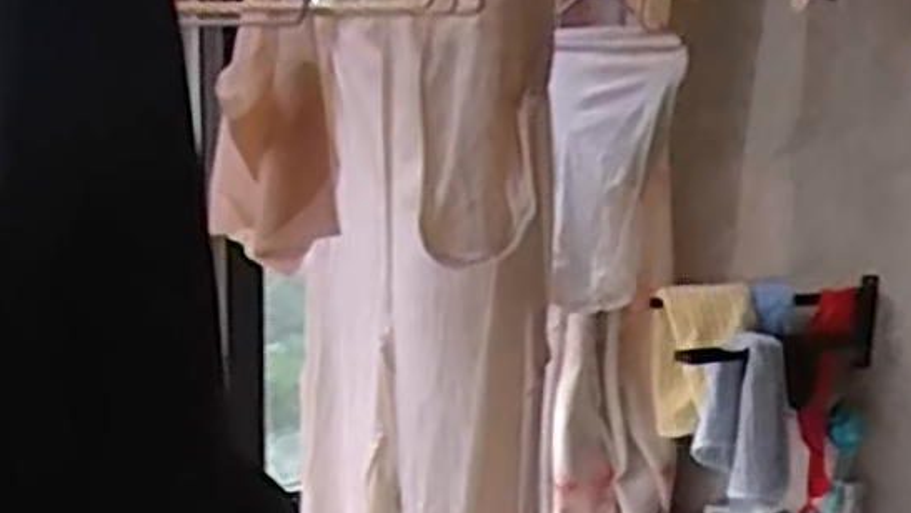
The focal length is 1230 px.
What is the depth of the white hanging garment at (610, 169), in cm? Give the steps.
Opposite edges: (625, 27), (586, 313)
Actual span: about 32.9 cm
Span in the image = sqrt((625 - 586)^2 + (313 - 27)^2) = 289 px
Depth = focal length * actual span / span in the image = 1230 * 32.9 / 289 = 140.0 cm
